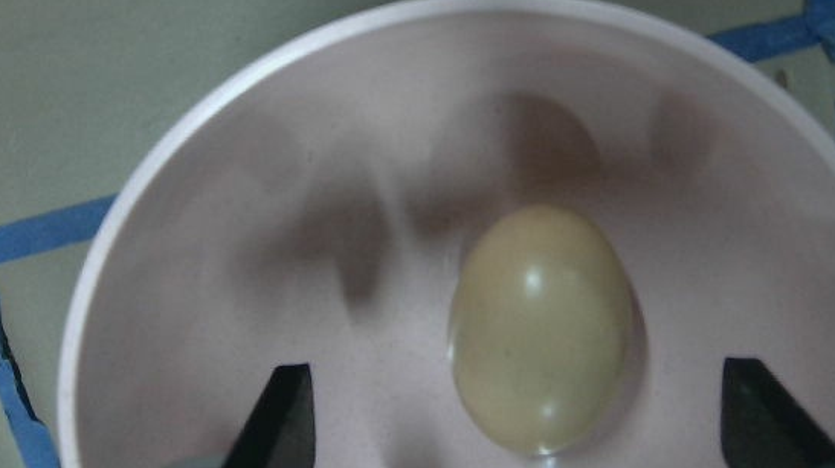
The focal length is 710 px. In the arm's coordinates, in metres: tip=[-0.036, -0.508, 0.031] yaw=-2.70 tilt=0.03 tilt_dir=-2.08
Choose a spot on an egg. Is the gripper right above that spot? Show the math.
Egg: at (542, 302)
Going straight down, the gripper lands at: (512, 384)
Error right in the image ≈ 0.005 m
Error up in the image ≈ 0.021 m
Image right, in the arm's axes = (cos(yaw), sin(yaw)) = (cos(-2.70), sin(-2.70)) = (-0.904, -0.427)
Image up, in the arm's axes = (-sin(yaw), cos(yaw)) = (0.427, -0.904)
Move = error right * image right + error up * image up = 0.005 * (-0.904, -0.427) + 0.021 * (0.427, -0.904) = (0.004, -0.021) m
Target = tip + move = (-0.036, -0.508) + (0.004, -0.021) = (-0.032, -0.529) m
Distance to move = sqrt(0.004^2 + (-0.021)^2) = 0.021 m
Lined up (within 0.02 m)? 0.021 >= 0.02, so no
